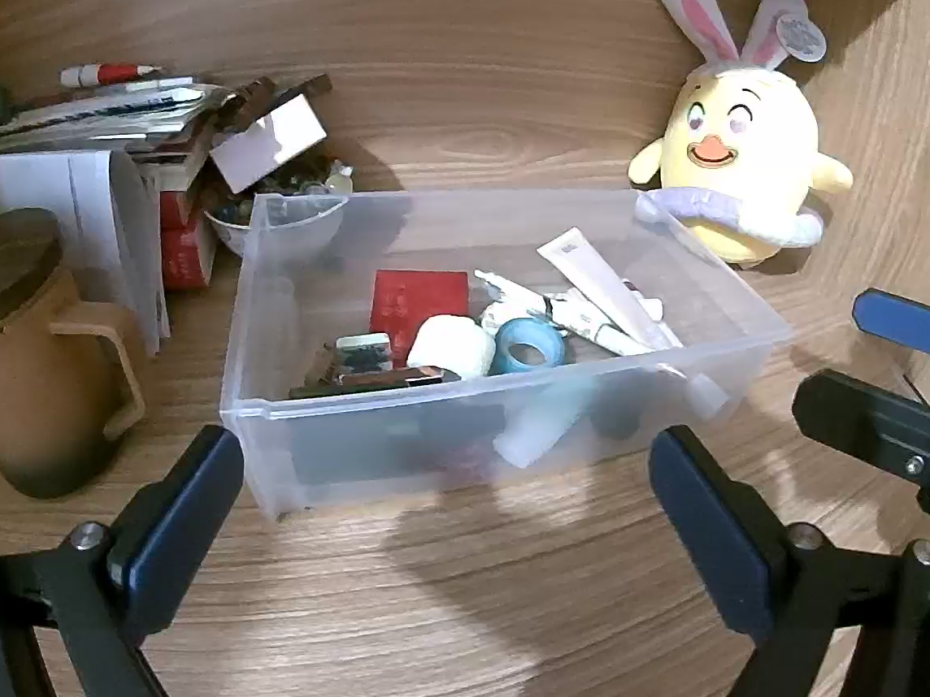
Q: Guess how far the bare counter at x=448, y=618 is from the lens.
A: 16.4 cm
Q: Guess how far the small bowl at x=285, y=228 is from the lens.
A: 28.3 cm
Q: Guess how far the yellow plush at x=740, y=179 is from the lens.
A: 33.5 cm
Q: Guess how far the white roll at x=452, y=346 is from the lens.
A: 22.7 cm
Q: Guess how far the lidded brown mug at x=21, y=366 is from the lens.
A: 13.8 cm
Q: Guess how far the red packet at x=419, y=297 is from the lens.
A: 28.5 cm
